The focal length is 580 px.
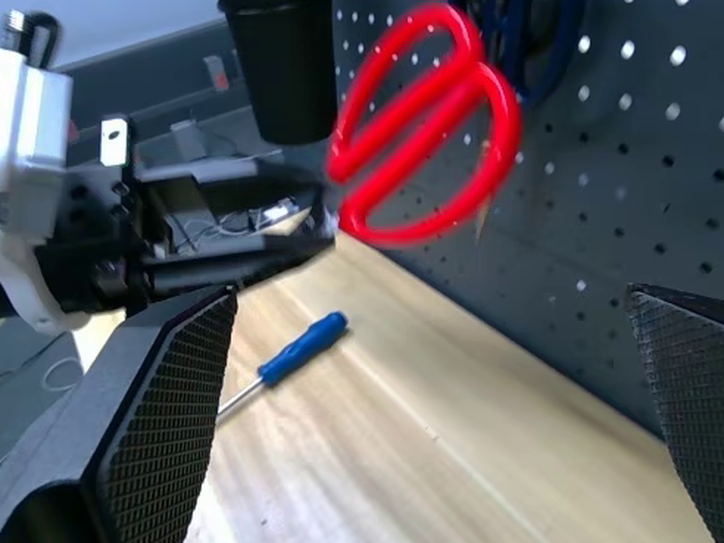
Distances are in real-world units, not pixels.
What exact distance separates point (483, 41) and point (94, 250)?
7.91 inches

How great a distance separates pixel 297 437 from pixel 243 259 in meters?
0.22

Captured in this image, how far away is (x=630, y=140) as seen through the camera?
26.1cm

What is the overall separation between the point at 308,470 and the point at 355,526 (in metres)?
0.05

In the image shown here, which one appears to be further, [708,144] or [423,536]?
[423,536]

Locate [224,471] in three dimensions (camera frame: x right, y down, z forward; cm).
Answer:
(-9.3, 13.6, 39.9)

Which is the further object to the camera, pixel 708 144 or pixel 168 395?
pixel 708 144

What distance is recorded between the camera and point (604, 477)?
1.094 feet

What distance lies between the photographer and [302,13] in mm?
359

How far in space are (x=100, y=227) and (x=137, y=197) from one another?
0.072ft

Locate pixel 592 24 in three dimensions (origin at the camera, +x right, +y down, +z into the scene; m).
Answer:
(0.102, -0.109, 0.249)

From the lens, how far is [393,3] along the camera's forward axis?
0.37 meters

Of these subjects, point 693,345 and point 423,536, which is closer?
point 693,345

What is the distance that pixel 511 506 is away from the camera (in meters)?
0.33

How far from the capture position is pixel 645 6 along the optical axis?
0.739 feet

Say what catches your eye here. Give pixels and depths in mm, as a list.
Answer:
- small blue-handled screwdriver [293,346]: 472 mm

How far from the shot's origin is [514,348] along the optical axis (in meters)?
0.43

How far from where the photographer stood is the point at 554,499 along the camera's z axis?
33.0 centimetres
